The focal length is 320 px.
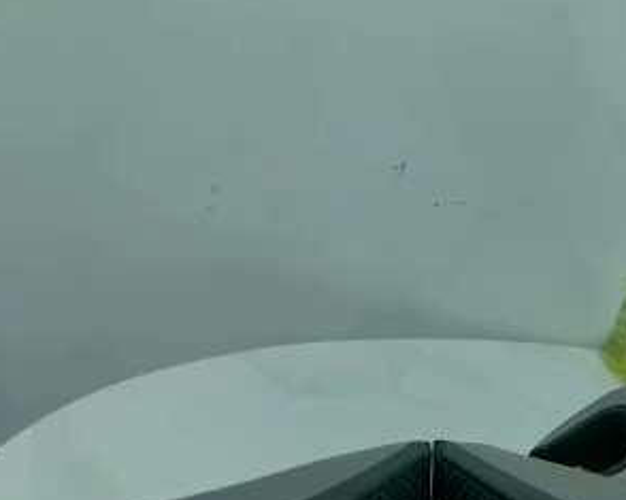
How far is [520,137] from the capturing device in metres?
0.36

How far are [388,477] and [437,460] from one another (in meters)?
0.02

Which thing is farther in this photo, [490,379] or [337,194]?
[337,194]

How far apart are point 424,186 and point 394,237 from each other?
0.08 m

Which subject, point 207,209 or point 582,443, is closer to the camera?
point 582,443

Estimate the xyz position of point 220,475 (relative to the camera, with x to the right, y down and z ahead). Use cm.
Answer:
(-7.2, 14.6, 19.5)

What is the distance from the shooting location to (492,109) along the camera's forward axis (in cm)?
36.8

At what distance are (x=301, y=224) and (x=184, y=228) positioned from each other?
0.17 m

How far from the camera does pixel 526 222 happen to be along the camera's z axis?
1.250 feet

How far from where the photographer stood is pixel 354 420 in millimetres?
251

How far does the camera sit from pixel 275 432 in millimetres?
236

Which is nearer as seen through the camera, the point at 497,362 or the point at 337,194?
the point at 497,362

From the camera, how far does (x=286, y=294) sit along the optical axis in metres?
0.47

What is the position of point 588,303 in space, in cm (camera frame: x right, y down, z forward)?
(42.3, 7.7, 37.3)

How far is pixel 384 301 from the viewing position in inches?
17.42

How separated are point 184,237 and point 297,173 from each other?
190mm

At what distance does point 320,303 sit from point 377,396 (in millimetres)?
197

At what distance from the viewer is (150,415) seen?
0.798ft

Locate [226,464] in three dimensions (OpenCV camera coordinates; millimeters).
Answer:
(-69, 144, 204)

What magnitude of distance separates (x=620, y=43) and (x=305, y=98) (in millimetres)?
478

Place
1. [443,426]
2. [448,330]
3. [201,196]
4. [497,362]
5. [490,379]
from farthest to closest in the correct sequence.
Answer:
[201,196]
[448,330]
[497,362]
[490,379]
[443,426]

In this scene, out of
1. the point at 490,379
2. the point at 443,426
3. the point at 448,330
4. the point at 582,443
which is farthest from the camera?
the point at 448,330

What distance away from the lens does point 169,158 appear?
1.554ft
